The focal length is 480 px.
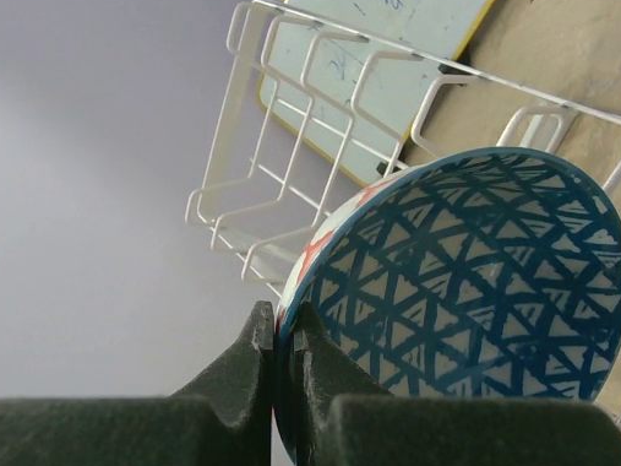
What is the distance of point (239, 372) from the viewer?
8.8 cm

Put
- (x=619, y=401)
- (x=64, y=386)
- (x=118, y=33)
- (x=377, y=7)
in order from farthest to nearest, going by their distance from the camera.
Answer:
(x=118, y=33), (x=64, y=386), (x=377, y=7), (x=619, y=401)

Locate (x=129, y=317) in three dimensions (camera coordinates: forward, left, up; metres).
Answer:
(0.624, 0.242, -0.112)

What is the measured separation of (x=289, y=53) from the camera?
0.603 m

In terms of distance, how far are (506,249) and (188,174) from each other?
0.543 m

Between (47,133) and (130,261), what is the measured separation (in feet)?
0.672

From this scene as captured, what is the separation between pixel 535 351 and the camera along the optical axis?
0.570 ft

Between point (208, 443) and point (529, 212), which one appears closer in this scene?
point (208, 443)

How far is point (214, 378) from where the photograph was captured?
8.5 centimetres

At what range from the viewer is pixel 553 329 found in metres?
0.172

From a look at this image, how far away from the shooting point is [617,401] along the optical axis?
20.4 centimetres

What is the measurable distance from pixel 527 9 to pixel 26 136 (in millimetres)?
600

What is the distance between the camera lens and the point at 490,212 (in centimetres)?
16.5

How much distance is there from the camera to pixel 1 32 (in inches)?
25.03

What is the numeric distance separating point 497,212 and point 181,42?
2.018 ft

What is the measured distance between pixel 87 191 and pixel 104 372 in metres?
0.241

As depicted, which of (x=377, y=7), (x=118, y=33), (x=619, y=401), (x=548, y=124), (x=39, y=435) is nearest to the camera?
(x=39, y=435)

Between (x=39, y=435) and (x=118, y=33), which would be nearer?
(x=39, y=435)

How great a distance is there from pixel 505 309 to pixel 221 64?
59.5 cm

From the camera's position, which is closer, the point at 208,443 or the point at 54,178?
the point at 208,443

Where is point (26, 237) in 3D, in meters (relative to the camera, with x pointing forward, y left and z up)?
(0.615, 0.375, -0.005)

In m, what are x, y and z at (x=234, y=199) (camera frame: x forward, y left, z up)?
(0.659, 0.104, 0.045)

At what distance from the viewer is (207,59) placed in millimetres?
673
